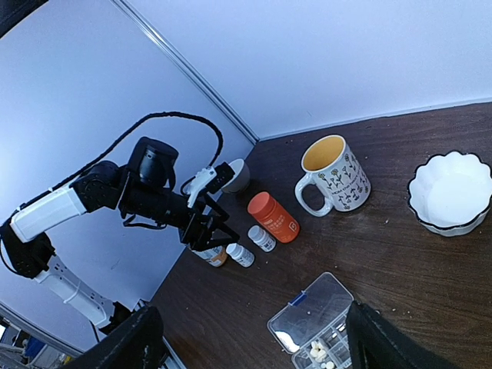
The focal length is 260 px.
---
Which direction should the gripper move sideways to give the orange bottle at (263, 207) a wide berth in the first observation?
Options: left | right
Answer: left
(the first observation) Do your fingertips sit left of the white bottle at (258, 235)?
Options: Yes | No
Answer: Yes
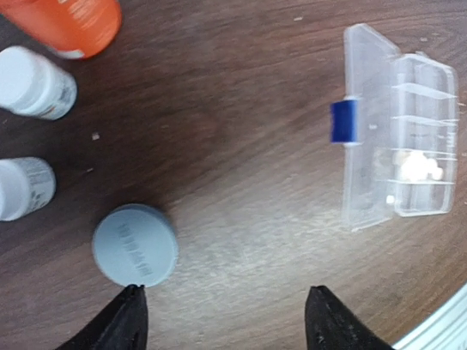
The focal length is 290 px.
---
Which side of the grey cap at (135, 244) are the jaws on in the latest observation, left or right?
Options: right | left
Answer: right
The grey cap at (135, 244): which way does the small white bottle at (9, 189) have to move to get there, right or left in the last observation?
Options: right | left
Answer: right
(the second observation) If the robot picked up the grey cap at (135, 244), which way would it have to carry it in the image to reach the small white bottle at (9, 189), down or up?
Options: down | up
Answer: up
